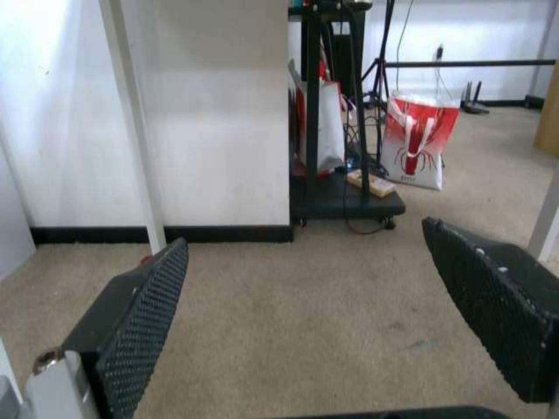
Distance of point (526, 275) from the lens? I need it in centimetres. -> About 7.5 cm.
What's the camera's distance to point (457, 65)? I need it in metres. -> Estimated at 2.653 m.
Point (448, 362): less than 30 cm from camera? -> no
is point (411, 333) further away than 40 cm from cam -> yes
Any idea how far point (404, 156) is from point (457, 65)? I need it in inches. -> 77.0 in
